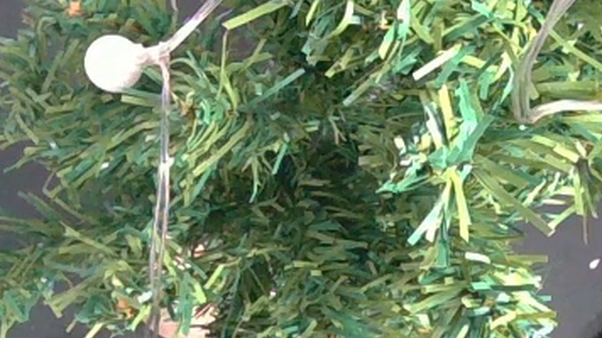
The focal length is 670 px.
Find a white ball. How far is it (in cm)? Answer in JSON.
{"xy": [112, 59], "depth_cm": 18.2}
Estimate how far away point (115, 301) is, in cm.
17.4
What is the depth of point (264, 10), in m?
0.143
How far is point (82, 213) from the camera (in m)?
0.249
